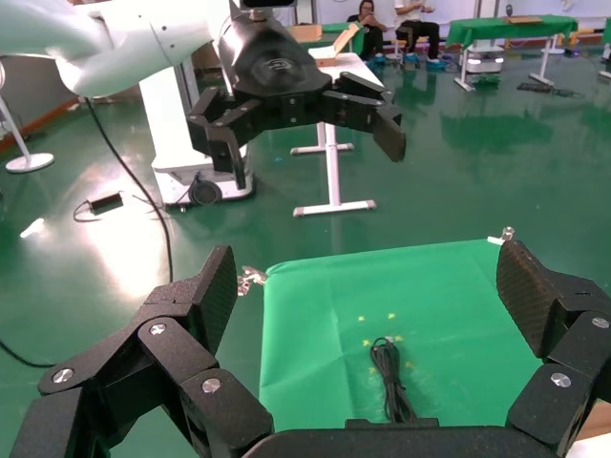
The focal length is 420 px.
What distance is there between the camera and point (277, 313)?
0.86m

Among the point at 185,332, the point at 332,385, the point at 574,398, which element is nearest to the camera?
the point at 574,398

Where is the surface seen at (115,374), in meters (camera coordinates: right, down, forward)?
(-0.042, 0.033, 0.097)

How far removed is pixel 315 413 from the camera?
2.157 ft

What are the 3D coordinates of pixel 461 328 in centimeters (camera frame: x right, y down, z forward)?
(29.9, 19.1, 77.2)

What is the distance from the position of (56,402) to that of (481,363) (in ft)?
2.42

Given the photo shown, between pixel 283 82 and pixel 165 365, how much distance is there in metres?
0.24

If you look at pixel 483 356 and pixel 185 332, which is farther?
pixel 483 356

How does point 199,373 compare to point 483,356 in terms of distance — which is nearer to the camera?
point 199,373

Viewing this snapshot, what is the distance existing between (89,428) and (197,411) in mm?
24

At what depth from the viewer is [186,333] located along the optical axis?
10.1 cm

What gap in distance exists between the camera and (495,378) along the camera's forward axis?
0.67 m

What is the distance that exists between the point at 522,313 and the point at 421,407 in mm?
588

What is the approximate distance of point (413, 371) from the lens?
702 mm

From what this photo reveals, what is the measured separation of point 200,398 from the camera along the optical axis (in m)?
0.08

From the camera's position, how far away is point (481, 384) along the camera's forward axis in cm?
66.2

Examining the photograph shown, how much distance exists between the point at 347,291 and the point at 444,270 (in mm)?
228

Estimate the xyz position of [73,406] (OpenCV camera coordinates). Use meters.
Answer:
(-0.044, 0.034, 0.082)

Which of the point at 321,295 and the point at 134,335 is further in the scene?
the point at 321,295

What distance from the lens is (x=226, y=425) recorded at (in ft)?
0.24

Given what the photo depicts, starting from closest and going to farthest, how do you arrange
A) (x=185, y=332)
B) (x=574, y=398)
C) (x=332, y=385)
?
(x=574, y=398)
(x=185, y=332)
(x=332, y=385)

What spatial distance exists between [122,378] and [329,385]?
652 mm

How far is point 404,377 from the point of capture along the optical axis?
27.33 inches
